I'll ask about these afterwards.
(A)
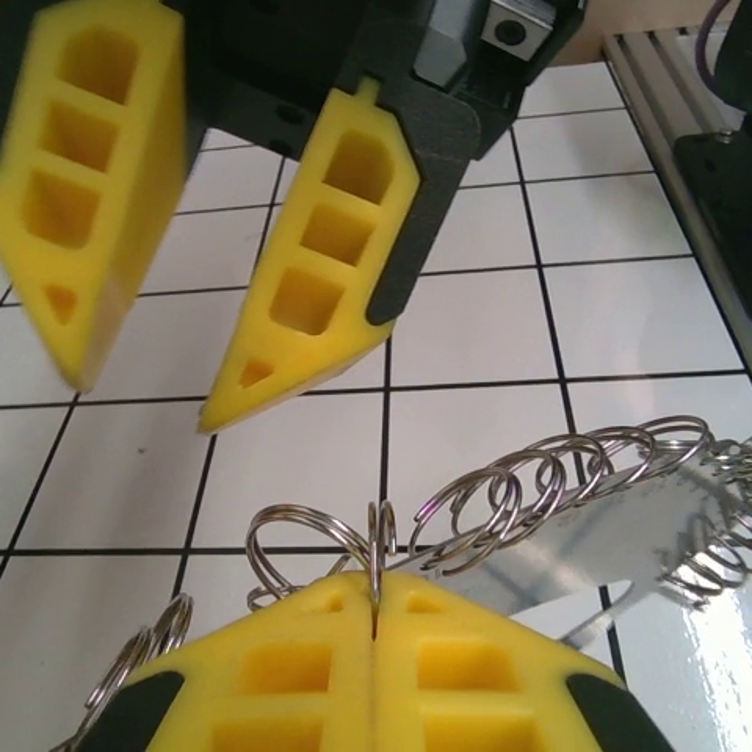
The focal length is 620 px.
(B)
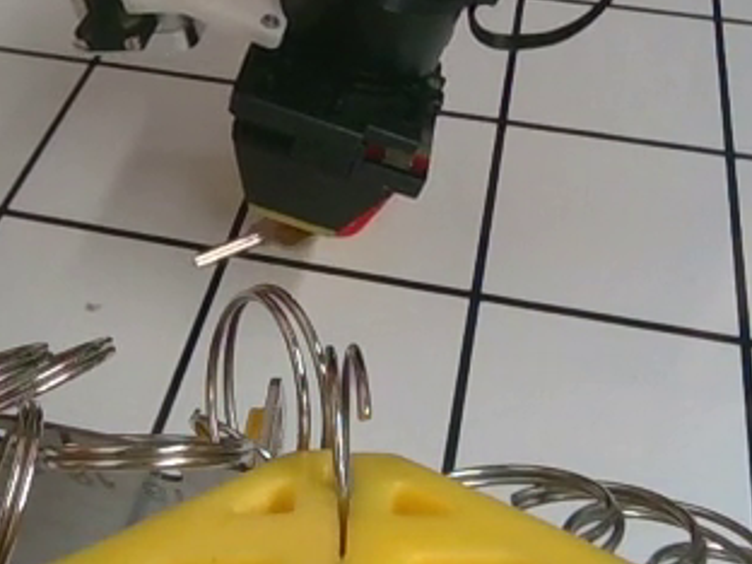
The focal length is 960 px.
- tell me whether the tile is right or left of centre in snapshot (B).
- right
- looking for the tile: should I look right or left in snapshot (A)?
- right
